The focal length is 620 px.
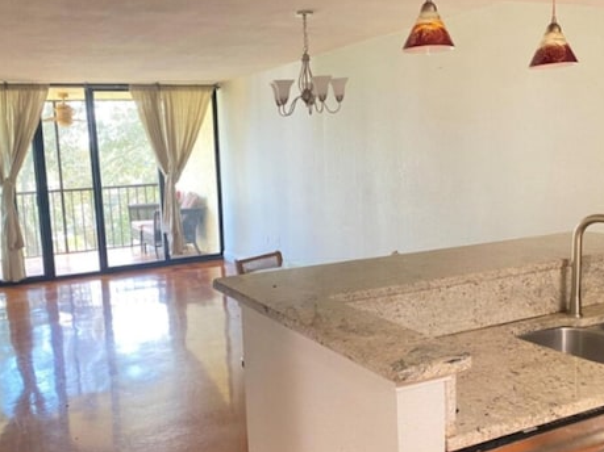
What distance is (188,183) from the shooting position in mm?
8636

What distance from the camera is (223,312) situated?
227 inches

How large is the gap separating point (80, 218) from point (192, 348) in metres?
3.80

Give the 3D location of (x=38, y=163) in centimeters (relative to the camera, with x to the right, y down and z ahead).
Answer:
(-313, -74, 731)

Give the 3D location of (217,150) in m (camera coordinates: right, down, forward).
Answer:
(-1.13, -1.02, 8.39)

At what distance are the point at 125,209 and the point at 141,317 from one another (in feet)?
8.99

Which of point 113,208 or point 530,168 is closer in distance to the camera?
point 530,168

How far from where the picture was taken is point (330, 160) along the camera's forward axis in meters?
5.73

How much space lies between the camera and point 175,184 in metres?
7.94

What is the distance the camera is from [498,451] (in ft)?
4.49

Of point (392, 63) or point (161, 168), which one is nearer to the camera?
point (392, 63)

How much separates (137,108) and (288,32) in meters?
3.65

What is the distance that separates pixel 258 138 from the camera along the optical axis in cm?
719

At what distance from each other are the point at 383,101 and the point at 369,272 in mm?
3027

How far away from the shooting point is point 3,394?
389 cm

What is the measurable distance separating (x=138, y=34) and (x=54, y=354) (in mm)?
2459

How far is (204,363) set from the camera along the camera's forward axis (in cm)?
439

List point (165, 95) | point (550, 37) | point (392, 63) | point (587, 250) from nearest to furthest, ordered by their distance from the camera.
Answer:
point (550, 37), point (587, 250), point (392, 63), point (165, 95)

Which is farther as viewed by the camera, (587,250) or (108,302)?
(108,302)

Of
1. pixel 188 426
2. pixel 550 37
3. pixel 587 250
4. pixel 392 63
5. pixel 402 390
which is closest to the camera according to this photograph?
pixel 402 390

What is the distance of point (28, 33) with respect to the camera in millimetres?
4167

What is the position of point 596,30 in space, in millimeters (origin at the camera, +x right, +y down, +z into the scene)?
(1469, -974, 3222)

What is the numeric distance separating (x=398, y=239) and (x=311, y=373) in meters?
3.40
